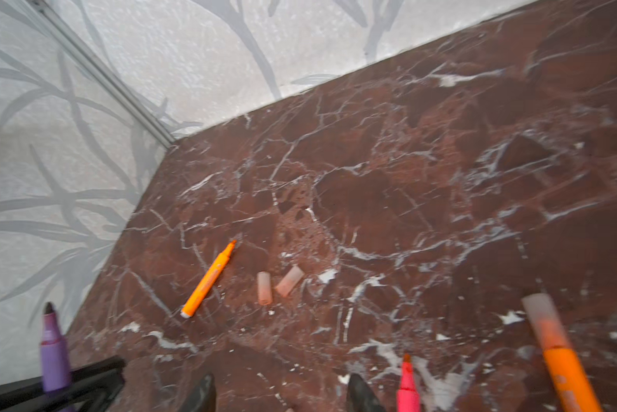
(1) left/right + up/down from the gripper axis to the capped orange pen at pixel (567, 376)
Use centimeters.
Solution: 18.5 centimetres right, 6.1 centimetres down
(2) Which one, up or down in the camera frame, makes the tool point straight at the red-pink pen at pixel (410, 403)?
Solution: Down
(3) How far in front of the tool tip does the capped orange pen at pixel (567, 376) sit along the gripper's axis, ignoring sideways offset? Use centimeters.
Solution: Approx. 4.7 centimetres
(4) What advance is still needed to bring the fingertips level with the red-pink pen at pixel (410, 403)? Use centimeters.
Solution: Approx. 6.0 centimetres
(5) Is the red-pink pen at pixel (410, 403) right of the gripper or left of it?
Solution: Right
